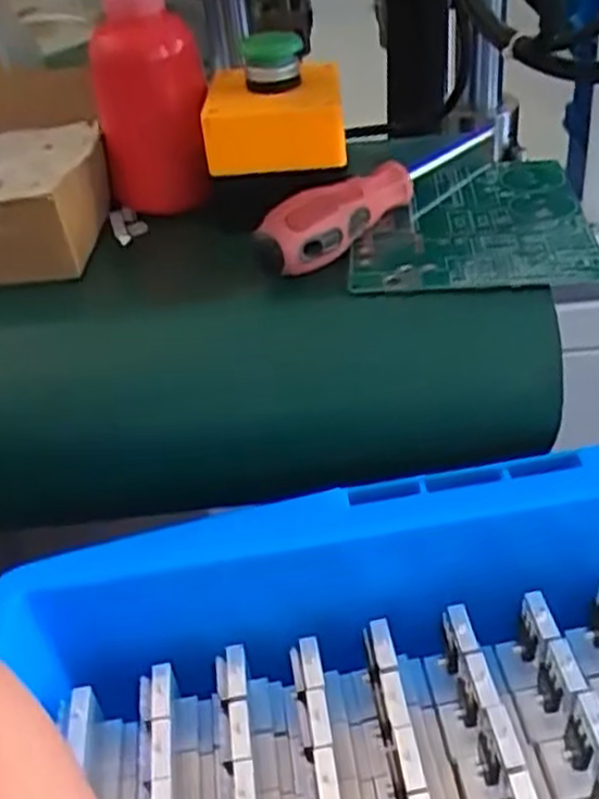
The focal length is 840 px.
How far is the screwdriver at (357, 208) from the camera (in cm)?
44.0
